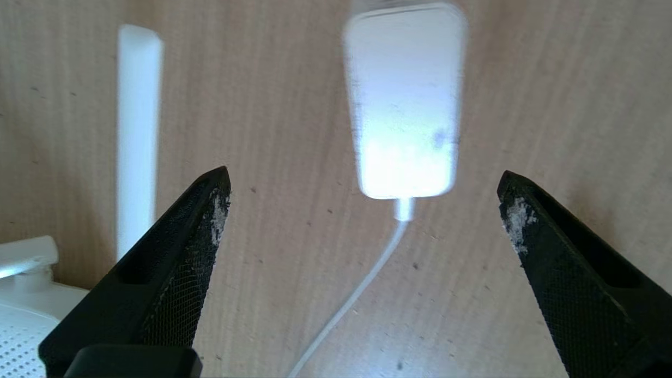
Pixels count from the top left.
Estimate the distance that separates the spot at pixel (578, 203) and the spot at pixel (629, 177). Give it in centimeters. Round it.

2 cm

Distance of the spot at pixel (158, 72) relative to the spot at pixel (288, 329), in centimeters? Round it.

14 cm

Could you estimate how far the spot at pixel (158, 72) is from the camera, in centimeters? Round it.

16 cm

Given 7.2 cm, is the spot at pixel (578, 203) nearer the camera than that? (yes/no)

No

Tell me the distance from the viewpoint to the spot at pixel (515, 196). Give it in centimeters. Round it.

10 cm

